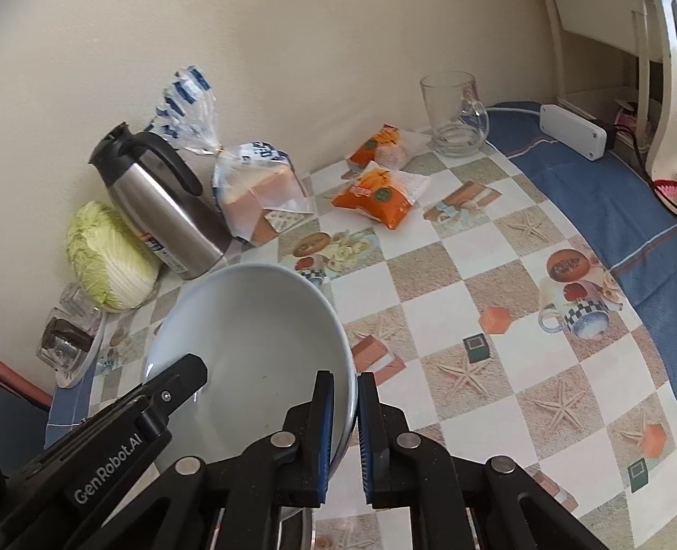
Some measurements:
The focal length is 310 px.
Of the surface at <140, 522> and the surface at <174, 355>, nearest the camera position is the surface at <140, 522>.
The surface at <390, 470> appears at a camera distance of 66 millimeters.
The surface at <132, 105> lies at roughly 371 millimeters from the camera.
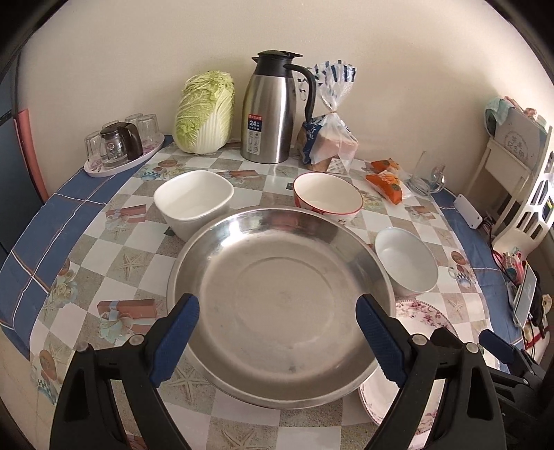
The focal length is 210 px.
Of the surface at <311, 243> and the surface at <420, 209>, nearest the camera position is the surface at <311, 243>.
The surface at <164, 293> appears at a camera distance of 234 millimeters.
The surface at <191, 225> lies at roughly 253 millimeters from the camera.
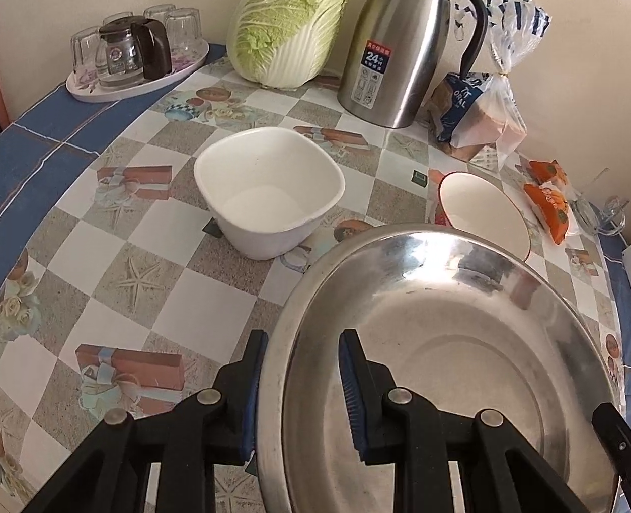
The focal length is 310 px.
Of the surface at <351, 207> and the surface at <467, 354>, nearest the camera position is the surface at <467, 354>.
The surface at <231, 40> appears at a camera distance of 336 millimeters.
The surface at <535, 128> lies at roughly 441 millimeters from the camera.
